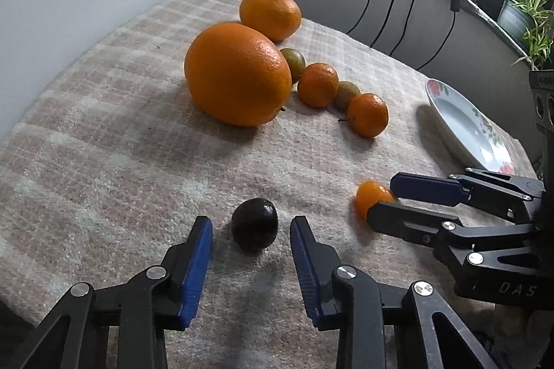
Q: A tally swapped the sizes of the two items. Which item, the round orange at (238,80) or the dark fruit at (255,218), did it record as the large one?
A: The dark fruit
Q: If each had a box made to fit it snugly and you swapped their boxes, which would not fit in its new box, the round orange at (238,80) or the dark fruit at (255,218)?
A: The round orange
